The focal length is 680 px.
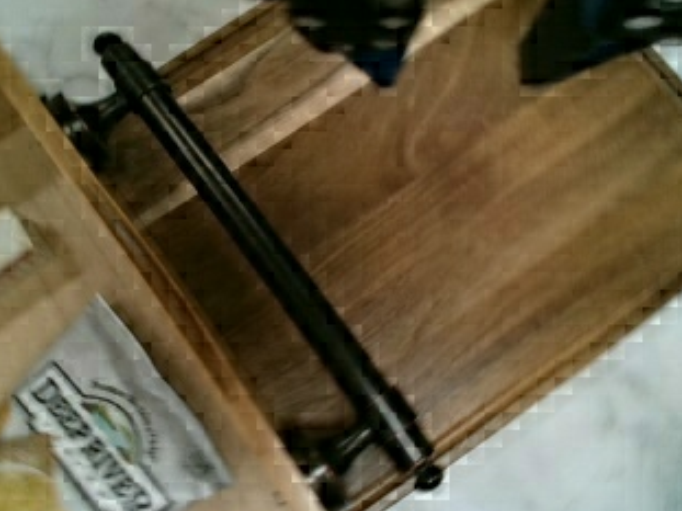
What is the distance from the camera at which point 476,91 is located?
1.469 ft

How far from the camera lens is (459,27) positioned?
0.457 metres

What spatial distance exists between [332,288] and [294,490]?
147 millimetres

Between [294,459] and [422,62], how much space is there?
0.275 metres

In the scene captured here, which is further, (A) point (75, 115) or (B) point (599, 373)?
(B) point (599, 373)

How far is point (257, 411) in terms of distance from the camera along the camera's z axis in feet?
1.001

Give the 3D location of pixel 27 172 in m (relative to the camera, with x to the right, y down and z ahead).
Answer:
(-0.195, -0.052, 0.418)

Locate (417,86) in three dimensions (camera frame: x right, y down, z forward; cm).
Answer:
(5.1, -11.2, 44.9)

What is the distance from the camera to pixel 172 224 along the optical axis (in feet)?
1.401

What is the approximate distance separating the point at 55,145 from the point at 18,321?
120 millimetres

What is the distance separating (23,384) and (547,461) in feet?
0.987

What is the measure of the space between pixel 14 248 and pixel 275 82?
194mm

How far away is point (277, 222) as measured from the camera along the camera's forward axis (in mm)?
428

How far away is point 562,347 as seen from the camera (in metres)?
0.408

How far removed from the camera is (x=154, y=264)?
0.333m

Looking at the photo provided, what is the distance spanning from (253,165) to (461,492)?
0.781 feet

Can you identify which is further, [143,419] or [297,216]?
[297,216]

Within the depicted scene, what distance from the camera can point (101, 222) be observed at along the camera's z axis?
0.326 metres

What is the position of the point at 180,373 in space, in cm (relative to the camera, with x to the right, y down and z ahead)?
(-9.0, 6.7, 38.1)

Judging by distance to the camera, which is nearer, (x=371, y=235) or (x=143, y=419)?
(x=143, y=419)

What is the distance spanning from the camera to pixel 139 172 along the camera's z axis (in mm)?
436
